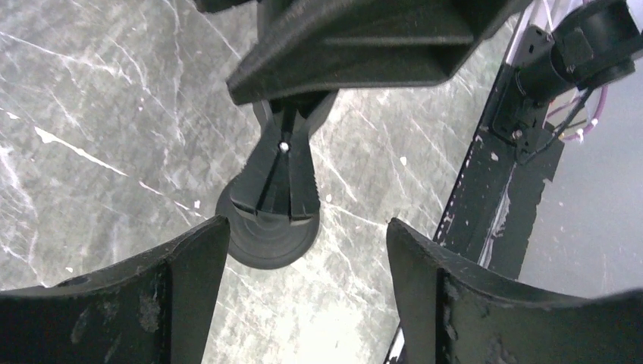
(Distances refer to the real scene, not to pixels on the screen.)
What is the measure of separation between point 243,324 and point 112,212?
0.172 m

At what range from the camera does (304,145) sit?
13.7 centimetres

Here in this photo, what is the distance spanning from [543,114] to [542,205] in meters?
0.129

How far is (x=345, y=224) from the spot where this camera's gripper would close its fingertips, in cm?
22.7

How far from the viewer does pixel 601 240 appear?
435 millimetres

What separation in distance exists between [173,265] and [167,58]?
1.145ft

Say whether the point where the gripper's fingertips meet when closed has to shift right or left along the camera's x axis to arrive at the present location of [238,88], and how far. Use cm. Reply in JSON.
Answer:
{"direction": "left", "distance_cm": 2.1}

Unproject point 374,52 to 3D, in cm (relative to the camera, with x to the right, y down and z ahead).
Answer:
(1.9, -4.5, 11.1)

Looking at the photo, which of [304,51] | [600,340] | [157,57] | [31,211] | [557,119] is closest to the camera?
[600,340]

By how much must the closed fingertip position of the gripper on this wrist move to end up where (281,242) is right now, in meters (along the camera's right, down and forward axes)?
(-0.035, 0.043, 0.193)

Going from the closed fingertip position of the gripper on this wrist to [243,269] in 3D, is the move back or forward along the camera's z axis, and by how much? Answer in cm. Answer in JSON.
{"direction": "forward", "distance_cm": 19.0}

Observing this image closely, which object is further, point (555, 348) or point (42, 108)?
point (42, 108)

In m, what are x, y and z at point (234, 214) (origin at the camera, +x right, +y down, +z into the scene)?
(-0.089, 0.032, 0.339)

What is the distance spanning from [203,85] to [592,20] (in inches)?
16.46

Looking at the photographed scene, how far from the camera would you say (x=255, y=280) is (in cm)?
33.9

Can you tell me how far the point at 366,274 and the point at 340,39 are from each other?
306 millimetres

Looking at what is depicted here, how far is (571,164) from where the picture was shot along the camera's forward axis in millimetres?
452

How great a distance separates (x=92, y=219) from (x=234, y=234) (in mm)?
138

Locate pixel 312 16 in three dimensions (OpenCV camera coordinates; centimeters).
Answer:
(-0.2, -4.6, 8.9)

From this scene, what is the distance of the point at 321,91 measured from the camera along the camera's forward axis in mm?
136

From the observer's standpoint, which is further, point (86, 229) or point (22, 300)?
point (86, 229)

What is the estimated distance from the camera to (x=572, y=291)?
410mm

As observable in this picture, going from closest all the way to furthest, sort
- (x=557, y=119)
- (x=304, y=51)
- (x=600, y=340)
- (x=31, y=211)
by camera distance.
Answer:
(x=600, y=340), (x=304, y=51), (x=31, y=211), (x=557, y=119)

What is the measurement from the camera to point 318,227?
360mm

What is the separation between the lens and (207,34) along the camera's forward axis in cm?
38.5

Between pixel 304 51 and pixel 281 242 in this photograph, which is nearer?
pixel 304 51

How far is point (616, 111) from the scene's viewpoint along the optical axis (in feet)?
1.614
